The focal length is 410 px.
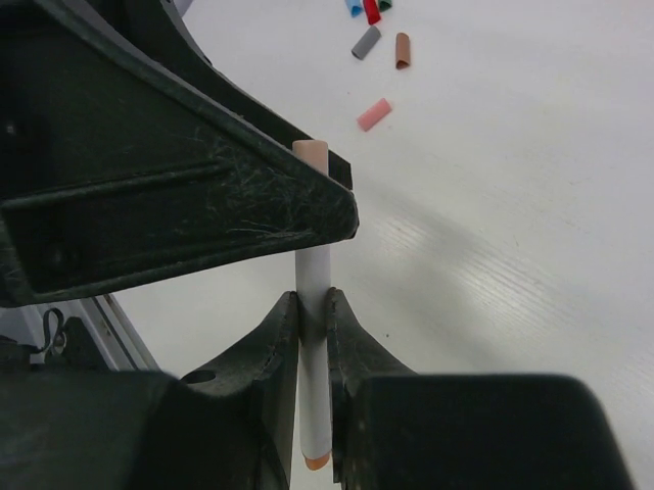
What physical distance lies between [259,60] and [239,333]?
0.298m

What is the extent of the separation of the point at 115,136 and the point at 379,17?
0.356 m

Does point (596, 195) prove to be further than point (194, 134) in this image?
Yes

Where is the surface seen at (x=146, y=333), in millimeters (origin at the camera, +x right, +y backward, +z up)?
(-191, -420, -89)

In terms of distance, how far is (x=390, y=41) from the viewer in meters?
0.365

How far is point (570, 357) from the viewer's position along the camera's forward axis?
0.237 meters

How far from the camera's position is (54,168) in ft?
0.304

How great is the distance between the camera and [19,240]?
8.8 centimetres

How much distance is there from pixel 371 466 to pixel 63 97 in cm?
9.9

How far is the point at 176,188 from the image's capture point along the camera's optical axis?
96 mm

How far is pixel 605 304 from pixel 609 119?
0.121 metres

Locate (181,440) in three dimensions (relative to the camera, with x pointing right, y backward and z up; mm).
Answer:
(-12, -32, -15)

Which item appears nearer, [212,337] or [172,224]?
[172,224]

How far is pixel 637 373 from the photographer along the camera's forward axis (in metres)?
0.220

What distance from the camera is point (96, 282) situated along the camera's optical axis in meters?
0.094

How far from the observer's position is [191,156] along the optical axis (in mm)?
95

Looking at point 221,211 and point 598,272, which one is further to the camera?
point 598,272

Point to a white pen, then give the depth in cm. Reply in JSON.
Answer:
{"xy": [313, 276], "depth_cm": 13.3}
